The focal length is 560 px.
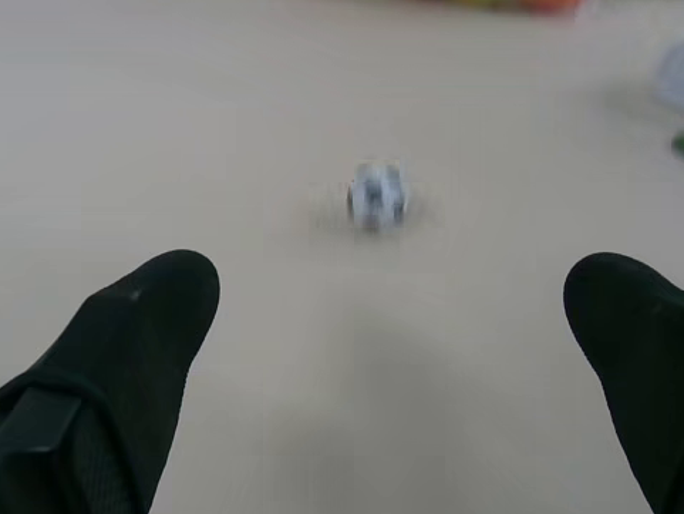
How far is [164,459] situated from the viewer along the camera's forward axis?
0.262ft

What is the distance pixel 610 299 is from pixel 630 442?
0.023 m

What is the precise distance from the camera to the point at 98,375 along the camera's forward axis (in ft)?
0.215

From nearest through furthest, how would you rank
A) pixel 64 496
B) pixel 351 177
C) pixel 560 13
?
pixel 64 496 → pixel 351 177 → pixel 560 13

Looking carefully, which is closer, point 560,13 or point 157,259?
point 157,259

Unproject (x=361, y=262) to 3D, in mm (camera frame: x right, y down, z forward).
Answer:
(7, 2, 188)

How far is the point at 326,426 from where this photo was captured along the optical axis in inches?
4.98

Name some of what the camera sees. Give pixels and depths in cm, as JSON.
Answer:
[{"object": "ball", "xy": [378, 194], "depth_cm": 22.1}]

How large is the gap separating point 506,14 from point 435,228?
0.362 metres

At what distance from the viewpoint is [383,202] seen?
0.711 feet

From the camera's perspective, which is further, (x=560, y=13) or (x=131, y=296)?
(x=560, y=13)

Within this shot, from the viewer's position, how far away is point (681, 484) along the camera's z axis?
70mm

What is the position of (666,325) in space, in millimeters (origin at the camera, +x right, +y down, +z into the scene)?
(44, 9, 75)

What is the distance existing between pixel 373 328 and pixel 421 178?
0.092 metres

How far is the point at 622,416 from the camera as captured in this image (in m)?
0.086

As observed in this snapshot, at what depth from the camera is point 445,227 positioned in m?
0.206

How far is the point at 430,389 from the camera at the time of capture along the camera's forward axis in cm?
14.1
